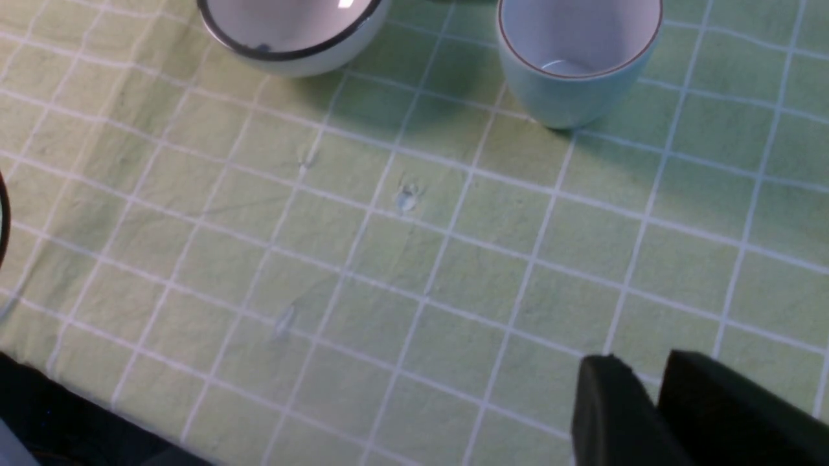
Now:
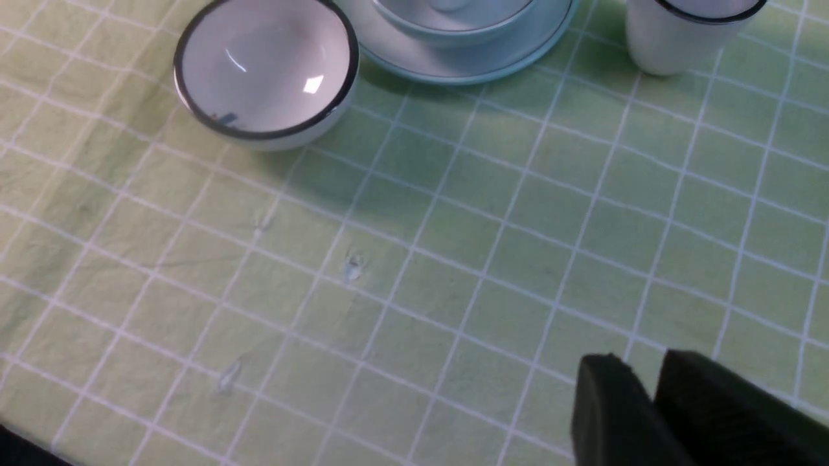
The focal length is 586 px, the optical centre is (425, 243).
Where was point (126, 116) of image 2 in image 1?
[159, 61]
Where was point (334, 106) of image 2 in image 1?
[367, 17]
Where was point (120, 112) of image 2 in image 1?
[153, 58]
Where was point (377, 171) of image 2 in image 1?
[427, 90]
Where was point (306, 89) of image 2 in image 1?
[340, 5]
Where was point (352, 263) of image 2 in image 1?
[406, 192]
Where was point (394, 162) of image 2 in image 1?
[445, 78]
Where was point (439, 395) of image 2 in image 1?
[514, 328]
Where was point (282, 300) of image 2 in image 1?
[333, 239]
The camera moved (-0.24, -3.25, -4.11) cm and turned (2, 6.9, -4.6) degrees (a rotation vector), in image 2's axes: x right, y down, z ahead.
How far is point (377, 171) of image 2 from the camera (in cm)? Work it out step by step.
Same point in image 1: (427, 90)
Lens distortion: small
With the camera's turn undone = (427, 90) rotated by (-2, -6.9, 4.6) degrees = (368, 109)
Shift in y = 109 − 171 = -62 px
Pixels from centre = 109 − 243 = -134 px
Depth = (focal length × move down − pixels from centre × move ahead) / shift = (586 × (-3.25) − (-134) × (-4.11)) / (-62) = (-1904.5 − 550.74) / (-62) = -2455.24 / (-62) = 39.6 cm
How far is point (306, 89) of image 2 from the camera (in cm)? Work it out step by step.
Same point in image 1: (340, 5)
Lens distortion: small
With the camera's turn undone = (340, 5) rotated by (-2, -6.9, 4.6) degrees = (287, 14)
Shift in y = 14 − 89 = -75 px
Pixels from centre = 14 − 243 = -229 px
Depth = (focal length × move down − pixels from centre × move ahead) / shift = (586 × (-3.25) − (-229) × (-4.11)) / (-75) = (-1904.5 − 941.19) / (-75) = -2845.69 / (-75) = 37.9 cm
